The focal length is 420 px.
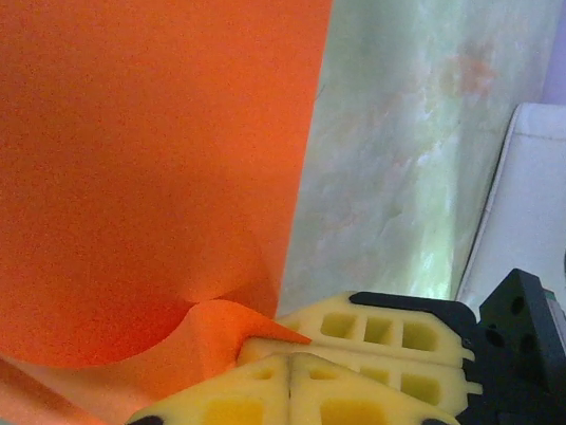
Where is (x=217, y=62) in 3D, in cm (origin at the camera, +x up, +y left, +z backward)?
(3.6, 1.6, -10.0)

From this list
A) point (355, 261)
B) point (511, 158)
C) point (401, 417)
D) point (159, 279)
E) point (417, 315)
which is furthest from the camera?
point (511, 158)

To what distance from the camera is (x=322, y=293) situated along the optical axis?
16.9 centimetres

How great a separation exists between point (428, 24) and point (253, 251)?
144 mm

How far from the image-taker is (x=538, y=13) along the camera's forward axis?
0.389m

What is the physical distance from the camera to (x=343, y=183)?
163 mm

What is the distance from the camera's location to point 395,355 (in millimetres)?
115

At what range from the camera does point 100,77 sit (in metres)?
0.079

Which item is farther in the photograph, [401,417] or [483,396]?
[483,396]

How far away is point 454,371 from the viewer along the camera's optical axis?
10.9cm

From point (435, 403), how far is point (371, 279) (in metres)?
0.105

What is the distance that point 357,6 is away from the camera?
144 millimetres

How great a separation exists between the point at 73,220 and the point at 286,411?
0.053 meters

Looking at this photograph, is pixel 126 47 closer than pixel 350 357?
Yes

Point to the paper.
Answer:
(128, 156)

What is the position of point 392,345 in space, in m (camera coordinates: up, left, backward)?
(-0.038, -0.031, -0.118)

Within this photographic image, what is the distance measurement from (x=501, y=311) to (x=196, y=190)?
0.110 meters

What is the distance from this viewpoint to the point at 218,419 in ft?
0.235
